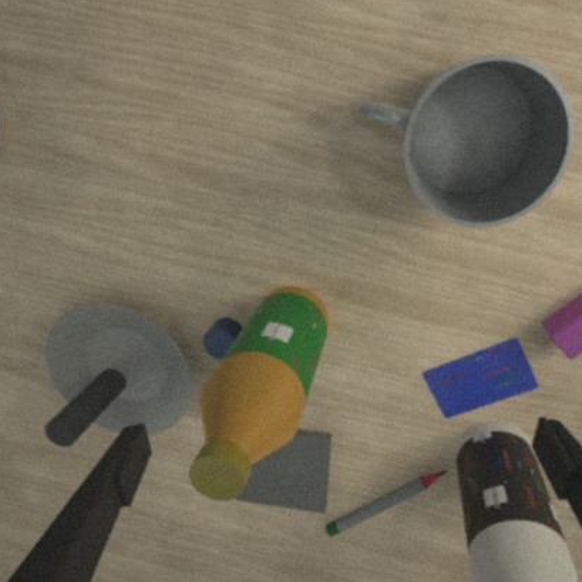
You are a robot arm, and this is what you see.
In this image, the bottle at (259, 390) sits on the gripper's left.
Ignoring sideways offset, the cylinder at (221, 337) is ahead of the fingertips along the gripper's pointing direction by 26.4 centimetres.
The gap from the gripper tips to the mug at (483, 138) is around 28.9 centimetres.
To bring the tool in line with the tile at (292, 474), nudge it left.
